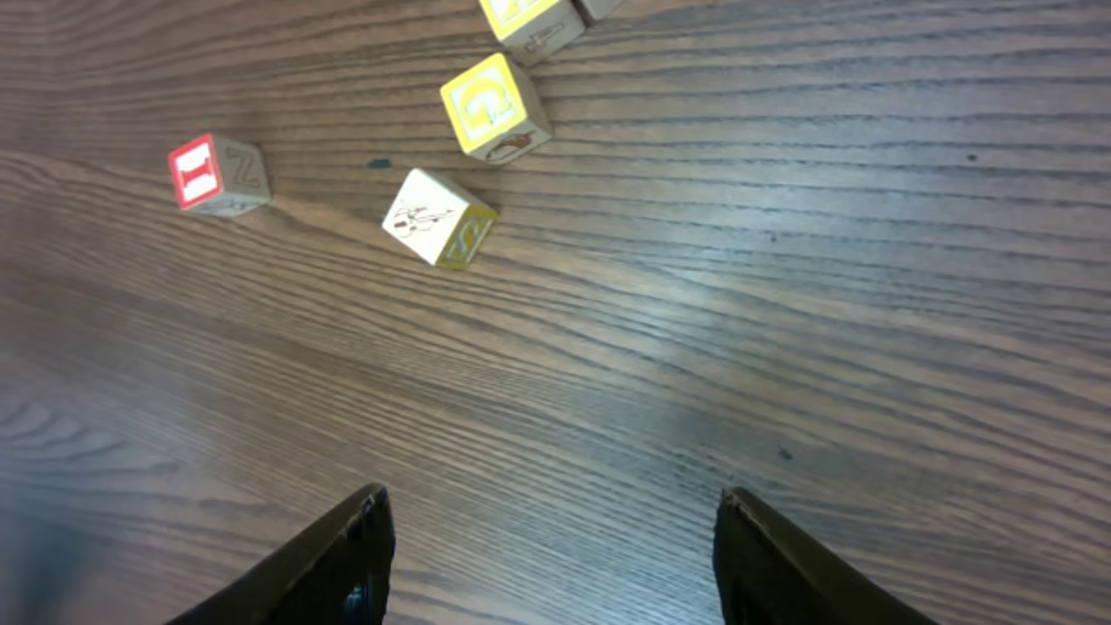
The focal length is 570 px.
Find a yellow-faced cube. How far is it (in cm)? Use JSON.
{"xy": [441, 219], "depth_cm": 22.6}
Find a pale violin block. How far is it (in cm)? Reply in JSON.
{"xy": [549, 32], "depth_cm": 22.3}
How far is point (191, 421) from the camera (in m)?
0.32
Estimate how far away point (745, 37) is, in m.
0.21
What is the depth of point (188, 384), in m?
0.32
